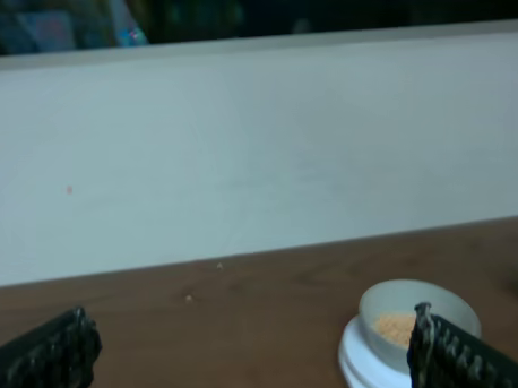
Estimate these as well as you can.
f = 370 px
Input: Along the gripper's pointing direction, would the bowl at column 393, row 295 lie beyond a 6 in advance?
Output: yes
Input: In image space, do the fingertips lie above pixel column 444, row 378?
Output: yes
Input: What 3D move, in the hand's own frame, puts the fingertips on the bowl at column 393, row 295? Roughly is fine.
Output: 7 in to the right, 9 in down, 11 in forward
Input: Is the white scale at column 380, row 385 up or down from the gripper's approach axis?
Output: down
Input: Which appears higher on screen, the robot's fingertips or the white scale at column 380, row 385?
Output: the robot's fingertips
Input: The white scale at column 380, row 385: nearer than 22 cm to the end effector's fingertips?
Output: no
